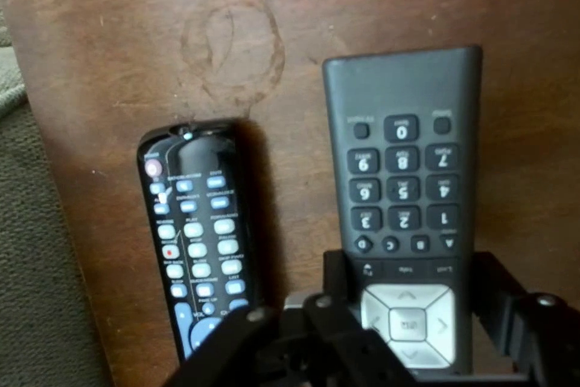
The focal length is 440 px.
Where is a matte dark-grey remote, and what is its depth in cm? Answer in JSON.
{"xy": [406, 170], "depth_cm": 14.7}
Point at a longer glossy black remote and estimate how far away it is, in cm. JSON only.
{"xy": [200, 230], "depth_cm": 20.8}
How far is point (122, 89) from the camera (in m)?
0.227
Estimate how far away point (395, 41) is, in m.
0.203
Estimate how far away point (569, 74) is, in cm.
19.7
